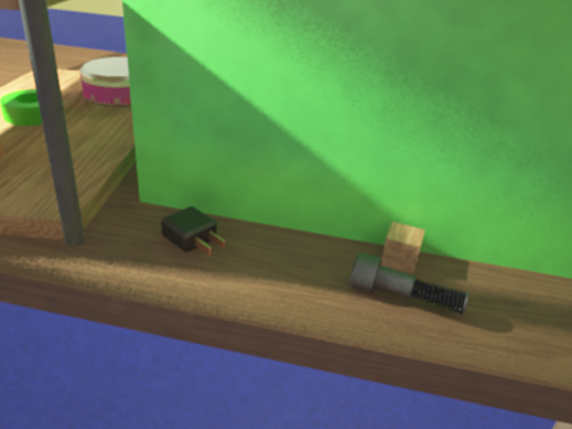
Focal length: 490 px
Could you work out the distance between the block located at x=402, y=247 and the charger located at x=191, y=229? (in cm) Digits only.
15.1
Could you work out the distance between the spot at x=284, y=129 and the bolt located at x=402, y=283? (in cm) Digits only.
13.4
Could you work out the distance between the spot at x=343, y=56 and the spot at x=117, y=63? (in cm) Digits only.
35.0
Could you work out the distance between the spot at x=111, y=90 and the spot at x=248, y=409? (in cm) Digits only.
94.3
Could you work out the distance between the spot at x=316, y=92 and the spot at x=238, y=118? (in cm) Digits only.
6.1
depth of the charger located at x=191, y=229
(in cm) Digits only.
35.3
